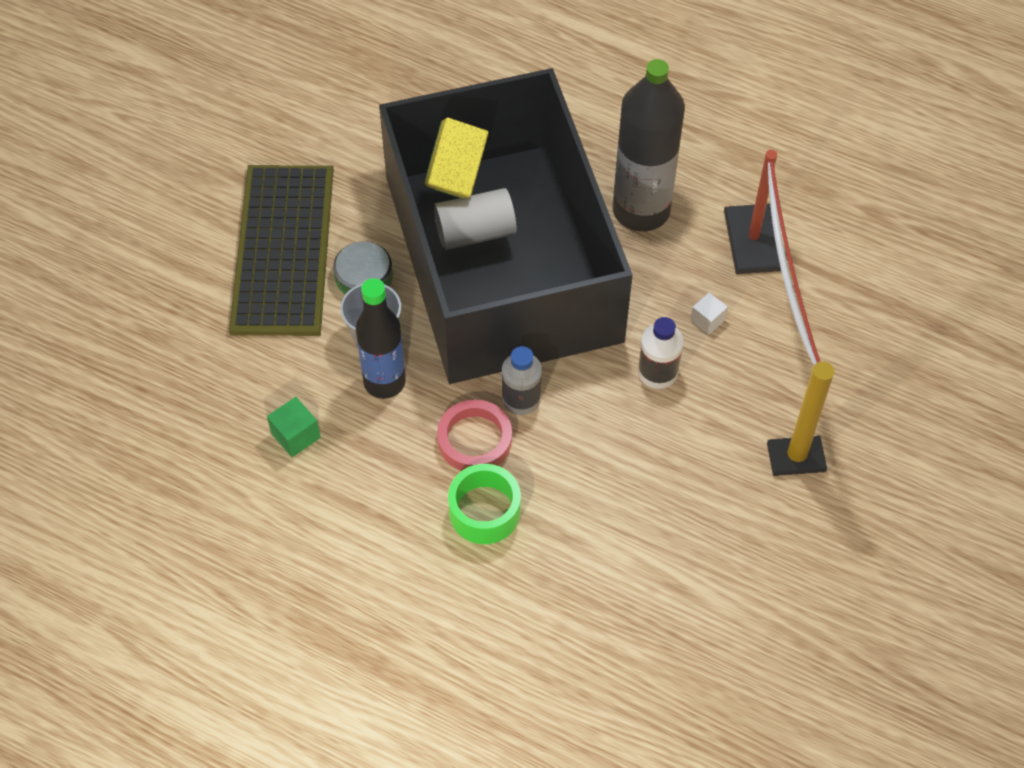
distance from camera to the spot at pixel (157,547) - 7.2 feet.
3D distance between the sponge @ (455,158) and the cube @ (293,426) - 1.5 feet.
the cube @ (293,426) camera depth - 7.3 feet.
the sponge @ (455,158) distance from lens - 7.6 feet.
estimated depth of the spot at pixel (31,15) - 8.8 feet.
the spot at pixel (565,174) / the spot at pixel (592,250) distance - 0.5 feet.
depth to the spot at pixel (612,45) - 8.7 feet.
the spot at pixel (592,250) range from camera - 7.8 feet.
